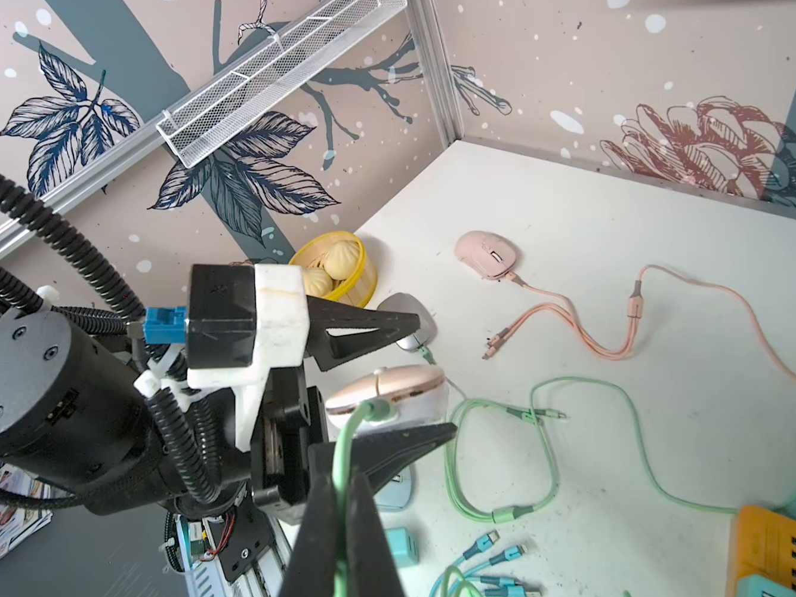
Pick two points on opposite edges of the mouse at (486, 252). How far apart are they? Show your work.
True size ≈ 9.0 cm
Endpoints: (463, 235), (509, 270)
Size in pixels = √((509 − 463)² + (270 − 235)²) = 58 px
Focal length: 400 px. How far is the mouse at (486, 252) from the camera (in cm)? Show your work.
Distance = focal length × true size ÷ size in pixels = 400 × 9.0 ÷ 58 = 62.1 cm
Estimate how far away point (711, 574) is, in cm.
33.8
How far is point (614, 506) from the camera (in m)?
0.391
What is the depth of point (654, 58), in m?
0.554
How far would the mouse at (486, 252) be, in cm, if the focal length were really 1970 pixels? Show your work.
Distance = focal length × true size ÷ size in pixels = 1970 × 9.0 ÷ 58 = 305.7 cm
